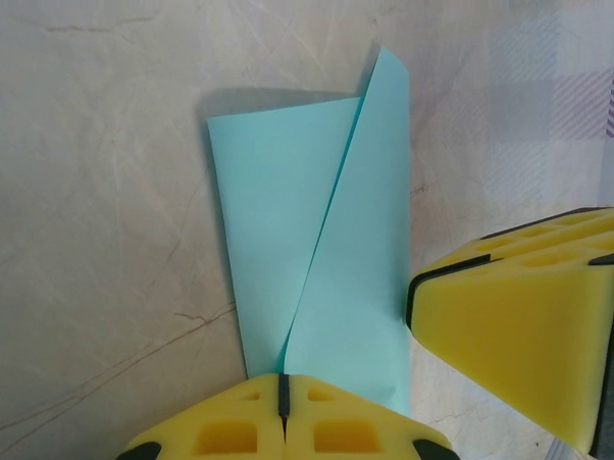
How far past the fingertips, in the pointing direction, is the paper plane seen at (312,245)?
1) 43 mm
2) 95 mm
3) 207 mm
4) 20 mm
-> 4)
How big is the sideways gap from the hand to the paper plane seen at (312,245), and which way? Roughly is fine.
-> right 7 mm
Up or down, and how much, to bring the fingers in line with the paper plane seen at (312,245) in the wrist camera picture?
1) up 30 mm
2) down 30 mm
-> 1)
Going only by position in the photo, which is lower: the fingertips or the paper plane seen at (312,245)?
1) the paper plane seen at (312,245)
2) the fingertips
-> 2)
